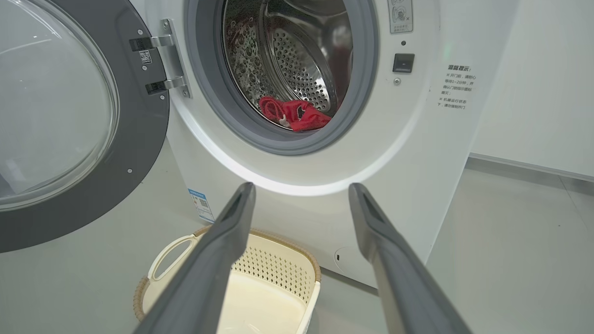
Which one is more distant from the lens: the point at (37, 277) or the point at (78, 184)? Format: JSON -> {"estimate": "point at (37, 277)"}
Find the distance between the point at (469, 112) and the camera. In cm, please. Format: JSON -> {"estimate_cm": 24.8}
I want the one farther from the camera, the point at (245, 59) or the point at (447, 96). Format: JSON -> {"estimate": "point at (245, 59)"}
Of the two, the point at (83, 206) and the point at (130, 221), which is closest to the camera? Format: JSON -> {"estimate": "point at (83, 206)"}
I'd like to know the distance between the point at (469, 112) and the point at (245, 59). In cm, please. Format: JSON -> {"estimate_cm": 53.1}
